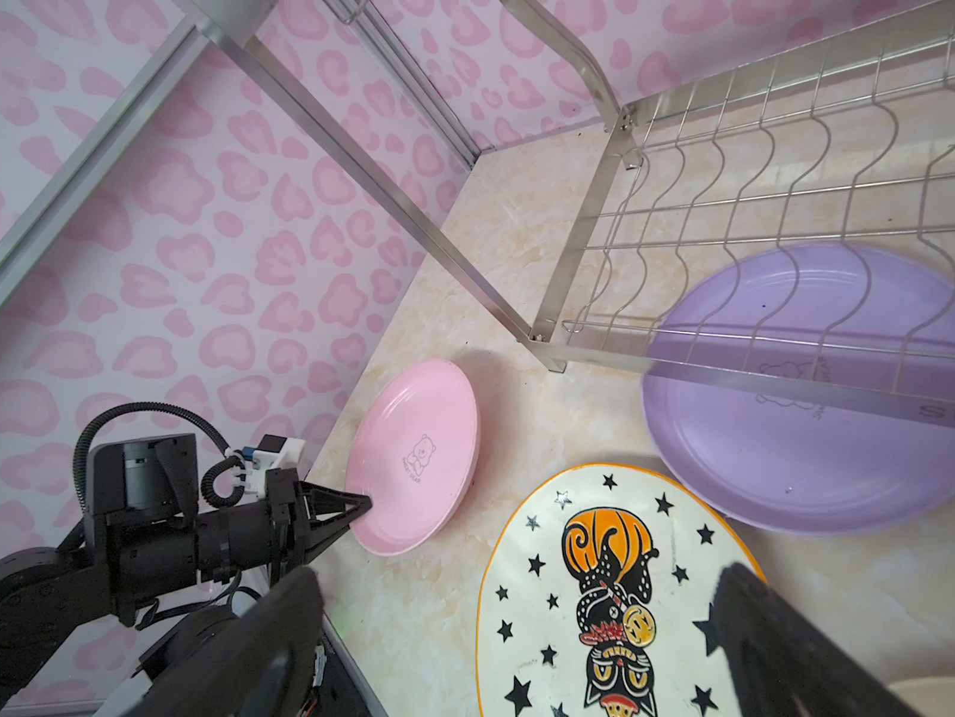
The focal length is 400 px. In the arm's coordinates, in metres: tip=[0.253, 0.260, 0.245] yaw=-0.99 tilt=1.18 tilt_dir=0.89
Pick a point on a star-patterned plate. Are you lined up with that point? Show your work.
Star-patterned plate: pixel (615, 551)
Where the gripper would land, going straight down: (730, 632)
Offset right in the picture ≈ -0.065 m
Offset up in the picture ≈ 0.051 m
Picture right, in the arm's axes = (cos(yaw), sin(yaw)) = (cos(-0.99), sin(-0.99)) = (0.549, -0.836)
Picture up, in the arm's axes = (-sin(yaw), cos(yaw)) = (0.836, 0.549)
Move = offset right · picture right + offset up · picture up = -0.065 · (0.549, -0.836) + 0.051 · (0.836, 0.549) = (0.007, 0.082) m
Goal = tip + move = (0.253, 0.260) + (0.007, 0.082) = (0.260, 0.342) m
Length of the move = √(0.007² + 0.082²) = 0.082 m
Lined up (within 0.02 m)? 0.082 ≥ 0.02, so no
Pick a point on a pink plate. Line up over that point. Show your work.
Pink plate: pixel (412, 461)
Where the gripper would land, going straight down: (730, 632)
Offset right in the picture ≈ -0.303 m
Offset up in the picture ≈ 0.170 m
Picture right, in the arm's axes = (cos(yaw), sin(yaw)) = (cos(-0.99), sin(-0.99)) = (0.549, -0.836)
Picture up, in the arm's axes = (-sin(yaw), cos(yaw)) = (0.836, 0.549)
Move = offset right · picture right + offset up · picture up = -0.303 · (0.549, -0.836) + 0.170 · (0.836, 0.549) = (-0.024, 0.347) m
Goal = tip + move = (0.253, 0.260) + (-0.024, 0.347) = (0.229, 0.607) m
Length of the move = √((-0.024)² + 0.347²) = 0.348 m
Lined up already (within 0.02 m)? 0.348 ≥ 0.02, so no
